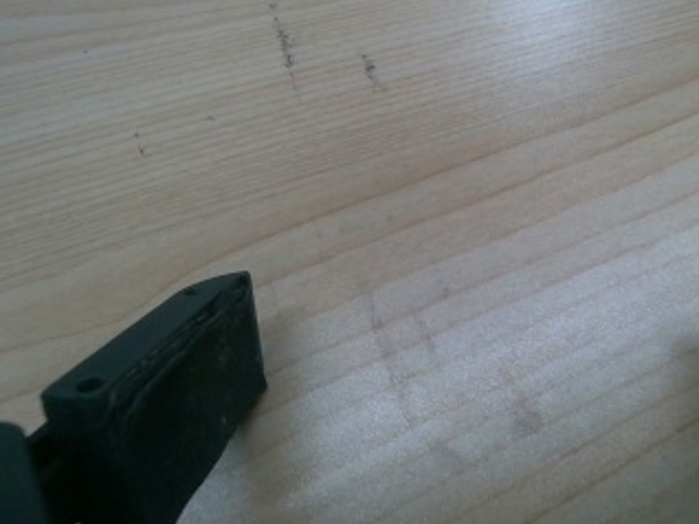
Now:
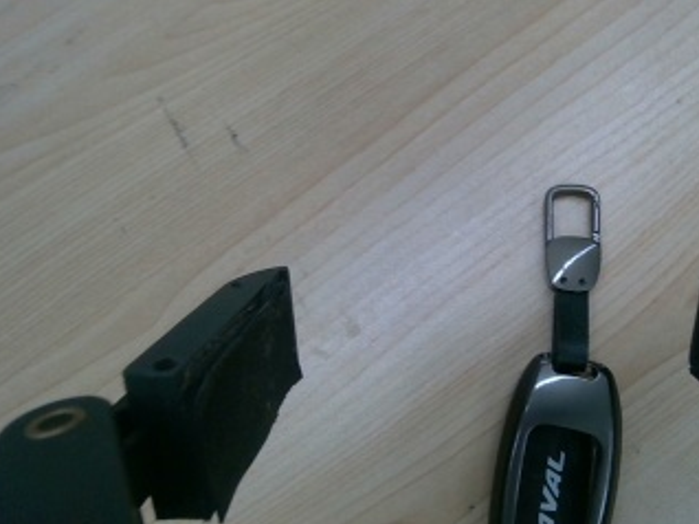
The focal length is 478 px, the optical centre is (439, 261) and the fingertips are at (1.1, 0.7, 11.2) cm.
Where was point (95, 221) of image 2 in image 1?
[102, 130]
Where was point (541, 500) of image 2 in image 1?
out of view
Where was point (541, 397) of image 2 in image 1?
out of view
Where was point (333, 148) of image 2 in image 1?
[526, 114]
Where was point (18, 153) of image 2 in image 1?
[33, 23]
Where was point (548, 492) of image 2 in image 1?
out of view
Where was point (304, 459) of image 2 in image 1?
out of view
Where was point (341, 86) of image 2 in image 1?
[550, 43]
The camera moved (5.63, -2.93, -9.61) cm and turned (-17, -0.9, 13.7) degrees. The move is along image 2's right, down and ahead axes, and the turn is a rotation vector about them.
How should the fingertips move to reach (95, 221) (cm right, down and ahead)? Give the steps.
In image 1: (102, 130)
Lens distortion: small
With the camera's turn undone = (102, 130) rotated by (17, 0.9, -13.7) degrees = (36, 61)
Parallax in y = 61 − 221 = -160 px
Pixels from centre = 61 − 261 = -200 px
Depth = (focal length × move down − pixels from centre × move ahead) / parallax = (478 × (-2.93) − (-200) × (-9.61)) / (-160) = (-1400.54 − 1922) / (-160) = -3322.54 / (-160) = 20.8 cm
Right of the camera ≈ -15.2 cm
Down from the camera ≈ -1.8 cm
From the fingertips = (right, down, depth) − fingertips = (-15.2, -1.8, 20.8) − (1.1, 0.7, 11.2) = (-16.3, -2.5, 9.6) cm
Between the fingers? no
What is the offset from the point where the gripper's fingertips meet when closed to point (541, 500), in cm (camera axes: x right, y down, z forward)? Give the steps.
In image 1: out of view, so can't triangulate
Depth by eye ≈ 15.9 cm
Right of the camera = (x − centre x) × depth / focal length = (541 − 439) × 15.9 / 478 = 3.4 cm
Down from the camera = (y − centre y) × depth / focal length = (500 − 261) × 15.9 / 478 = 8.0 cm
From the fingertips = (right, down, depth) − fingertips = (3.4, 8.0, 15.9) − (1.1, 0.7, 11.2) = (2.3, 7.3, 4.7) cm
Between the fingers? no
